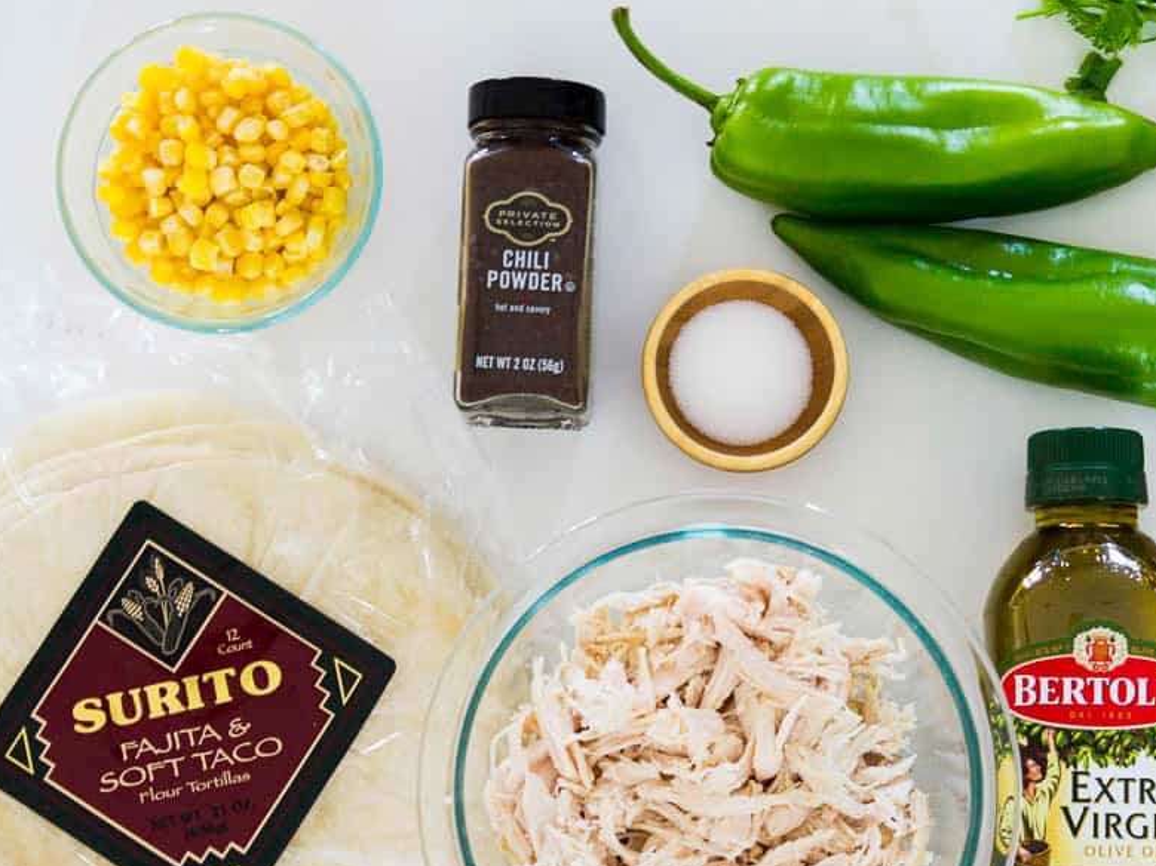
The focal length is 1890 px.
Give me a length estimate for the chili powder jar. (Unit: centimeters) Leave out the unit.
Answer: 10.7
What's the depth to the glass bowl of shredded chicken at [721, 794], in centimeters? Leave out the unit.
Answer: 51.7
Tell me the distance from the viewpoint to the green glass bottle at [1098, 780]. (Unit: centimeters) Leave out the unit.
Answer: 56.8
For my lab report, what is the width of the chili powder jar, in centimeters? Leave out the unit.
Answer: 3.9
